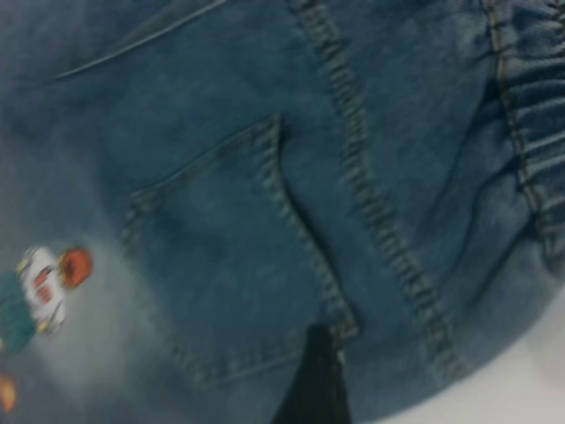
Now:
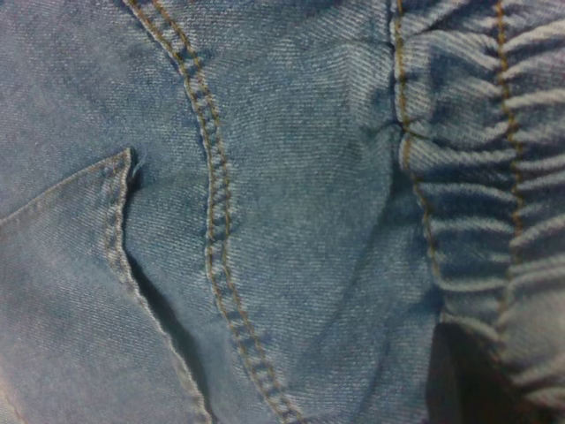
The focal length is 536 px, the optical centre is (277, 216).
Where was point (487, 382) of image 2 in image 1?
on the gripper
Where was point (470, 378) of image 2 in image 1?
on the gripper
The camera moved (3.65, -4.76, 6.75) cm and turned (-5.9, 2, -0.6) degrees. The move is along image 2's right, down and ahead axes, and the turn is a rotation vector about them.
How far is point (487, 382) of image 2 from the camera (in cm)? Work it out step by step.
In image 1: it moves with the camera, so can't triangulate
Depth by eye ≈ 9.8 cm
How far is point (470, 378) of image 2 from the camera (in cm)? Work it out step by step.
In image 1: it moves with the camera, so can't triangulate
Depth by eye ≈ 9.9 cm
